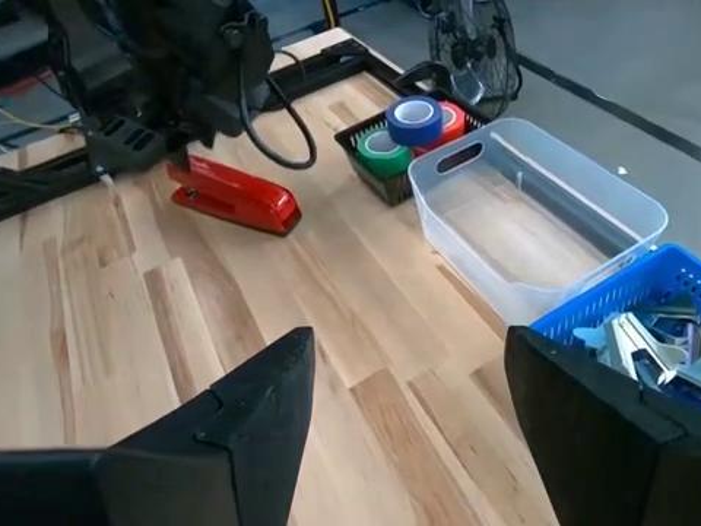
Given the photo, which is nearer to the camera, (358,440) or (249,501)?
(249,501)

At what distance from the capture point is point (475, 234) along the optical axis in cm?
48.6

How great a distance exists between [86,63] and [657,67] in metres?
2.492

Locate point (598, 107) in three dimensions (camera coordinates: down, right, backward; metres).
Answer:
(-0.691, 1.100, -2.026)

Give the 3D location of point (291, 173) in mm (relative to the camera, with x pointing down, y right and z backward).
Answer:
(-116, -75, -611)

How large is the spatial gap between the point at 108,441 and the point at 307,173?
0.365 meters

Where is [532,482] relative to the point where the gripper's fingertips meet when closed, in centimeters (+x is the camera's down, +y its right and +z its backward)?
(13.7, 11.3, -21.7)

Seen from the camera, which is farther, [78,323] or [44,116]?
[44,116]

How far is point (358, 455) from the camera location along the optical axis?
362mm

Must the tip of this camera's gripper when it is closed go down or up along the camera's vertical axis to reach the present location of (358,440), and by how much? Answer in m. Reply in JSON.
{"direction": "down", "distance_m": 0.121}

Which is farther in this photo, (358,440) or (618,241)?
(618,241)

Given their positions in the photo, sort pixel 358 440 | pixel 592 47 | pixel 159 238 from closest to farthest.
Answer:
pixel 358 440, pixel 159 238, pixel 592 47

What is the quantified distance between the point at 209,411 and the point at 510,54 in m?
2.237

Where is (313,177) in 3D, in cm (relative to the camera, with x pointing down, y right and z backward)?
(-10.8, -4.6, -59.8)

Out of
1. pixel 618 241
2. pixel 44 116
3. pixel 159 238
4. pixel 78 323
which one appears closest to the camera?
pixel 618 241

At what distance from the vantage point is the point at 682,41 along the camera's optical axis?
2.277 m

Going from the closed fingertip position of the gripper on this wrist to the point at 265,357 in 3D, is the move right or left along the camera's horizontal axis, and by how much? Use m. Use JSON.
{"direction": "left", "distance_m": 0.032}

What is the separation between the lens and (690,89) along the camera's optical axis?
2.005 meters

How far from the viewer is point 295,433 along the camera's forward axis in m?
0.088

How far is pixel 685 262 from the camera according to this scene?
0.357 meters

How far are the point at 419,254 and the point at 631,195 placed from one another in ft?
0.652

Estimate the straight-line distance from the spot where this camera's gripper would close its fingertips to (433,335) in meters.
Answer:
0.319

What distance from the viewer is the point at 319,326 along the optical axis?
17.61 inches

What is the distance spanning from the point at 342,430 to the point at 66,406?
0.259 m

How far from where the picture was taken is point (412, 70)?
2.171ft

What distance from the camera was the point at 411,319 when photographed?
1.423 feet

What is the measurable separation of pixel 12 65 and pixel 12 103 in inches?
94.37
